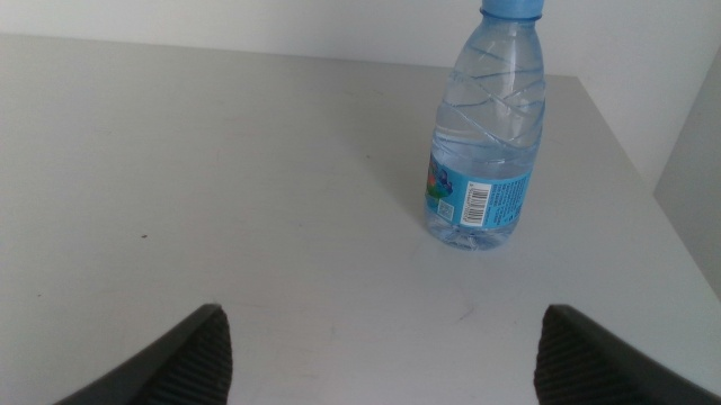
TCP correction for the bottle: 6.5 cm right and 2.0 cm up
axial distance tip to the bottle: 18.1 cm
